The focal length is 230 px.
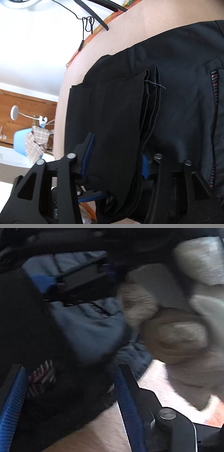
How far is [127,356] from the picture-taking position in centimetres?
20.2

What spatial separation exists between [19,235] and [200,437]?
12.2 cm

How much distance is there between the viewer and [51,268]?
0.721 ft

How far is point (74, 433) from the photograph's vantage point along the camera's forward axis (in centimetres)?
14.7

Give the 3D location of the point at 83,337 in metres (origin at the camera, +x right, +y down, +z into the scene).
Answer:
(-0.023, -0.002, 0.188)

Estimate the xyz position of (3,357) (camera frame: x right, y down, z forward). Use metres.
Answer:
(-0.072, 0.013, 0.144)

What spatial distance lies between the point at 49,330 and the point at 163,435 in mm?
125

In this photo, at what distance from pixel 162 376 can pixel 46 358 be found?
118 mm

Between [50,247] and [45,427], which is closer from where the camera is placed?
[50,247]

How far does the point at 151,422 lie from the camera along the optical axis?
80 mm

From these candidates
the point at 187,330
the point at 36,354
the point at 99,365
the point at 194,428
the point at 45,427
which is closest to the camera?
the point at 194,428

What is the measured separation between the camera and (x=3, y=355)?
5.72 inches

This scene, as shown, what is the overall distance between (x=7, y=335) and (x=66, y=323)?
0.051 metres

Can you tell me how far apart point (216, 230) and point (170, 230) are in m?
0.025

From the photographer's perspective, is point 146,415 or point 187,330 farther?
point 187,330

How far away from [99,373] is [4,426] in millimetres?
106

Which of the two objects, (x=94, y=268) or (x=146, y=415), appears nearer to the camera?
(x=146, y=415)

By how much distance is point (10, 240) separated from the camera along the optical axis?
10.4 cm

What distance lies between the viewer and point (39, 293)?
18.5cm

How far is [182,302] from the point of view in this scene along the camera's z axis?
0.365ft

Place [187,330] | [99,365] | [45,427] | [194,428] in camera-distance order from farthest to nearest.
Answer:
[99,365]
[45,427]
[187,330]
[194,428]

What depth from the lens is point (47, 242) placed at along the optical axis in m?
0.109

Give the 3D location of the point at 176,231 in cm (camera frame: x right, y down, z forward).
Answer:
(3.6, -5.6, 11.0)
